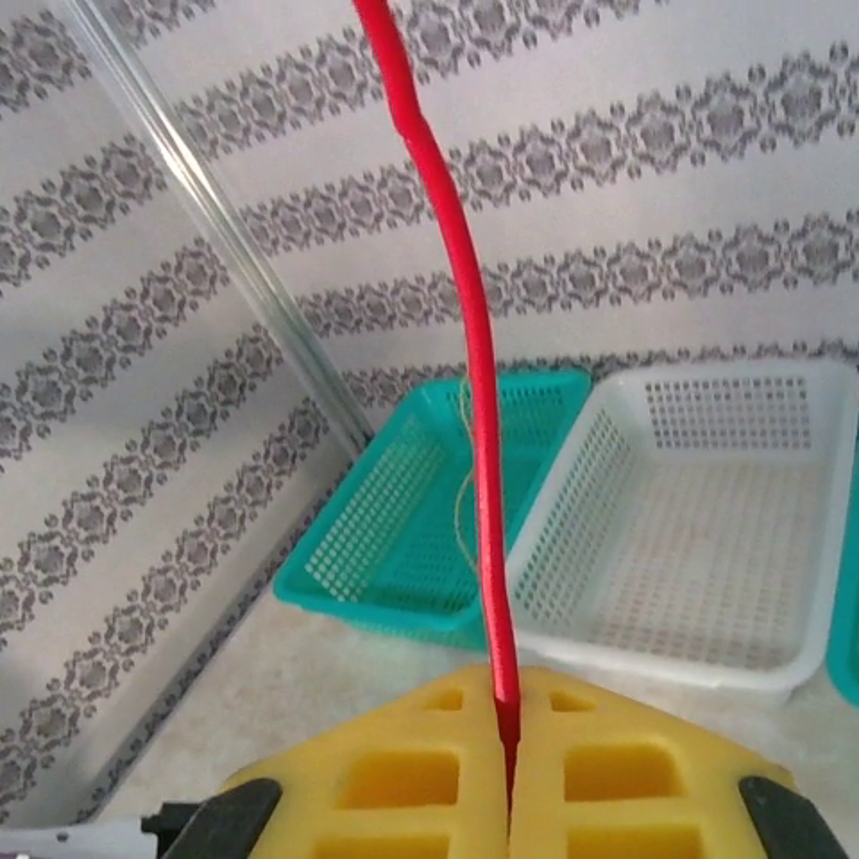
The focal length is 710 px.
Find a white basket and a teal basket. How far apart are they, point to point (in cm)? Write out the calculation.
White basket: at (677, 550), depth ≈ 68.9 cm
Teal basket: at (378, 564), depth ≈ 83.1 cm
Offset across the image ≈ 31.9 cm
Depth offset = 83.1 - 68.9 = 14.2 cm
Distance = sqrt(offset across the image^2 + depth offset^2) = sqrt(31.9^2 + 14.2^2) = 34.9 cm
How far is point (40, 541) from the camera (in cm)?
74.8
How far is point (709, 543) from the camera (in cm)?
68.0
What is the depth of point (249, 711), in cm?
75.5
